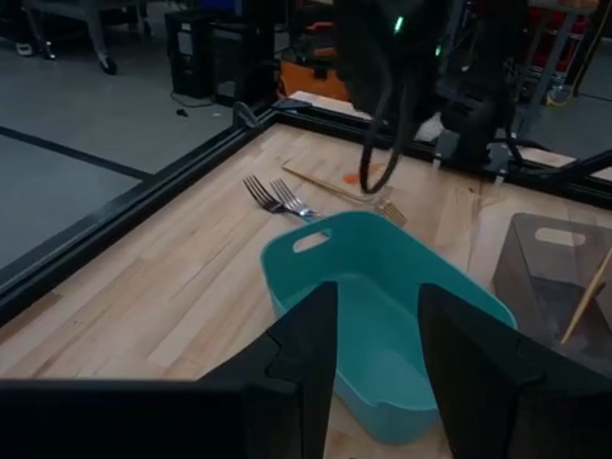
Input: The wooden stick at 590,291: nearer than 80 centimetres to the end effector's fingertips?
Output: Yes.
Input: What's the remaining forward stroke to the teal tray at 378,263? Reply in plain English.
Output: Estimated 33.0 centimetres.
